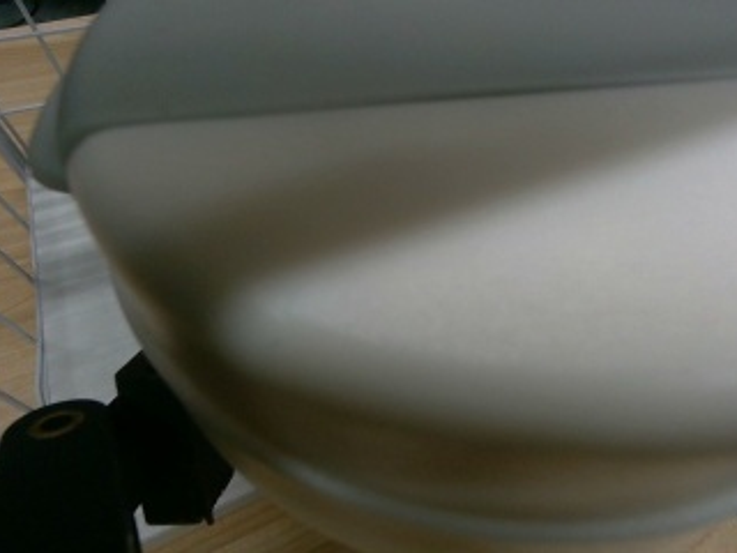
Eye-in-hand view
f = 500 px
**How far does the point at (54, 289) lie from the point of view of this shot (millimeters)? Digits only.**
173

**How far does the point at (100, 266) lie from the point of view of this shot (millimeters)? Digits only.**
178

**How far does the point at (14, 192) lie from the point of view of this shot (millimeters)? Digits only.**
210

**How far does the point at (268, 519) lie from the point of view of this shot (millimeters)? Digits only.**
145

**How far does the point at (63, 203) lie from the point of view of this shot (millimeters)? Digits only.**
194

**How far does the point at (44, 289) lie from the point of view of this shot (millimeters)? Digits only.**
173

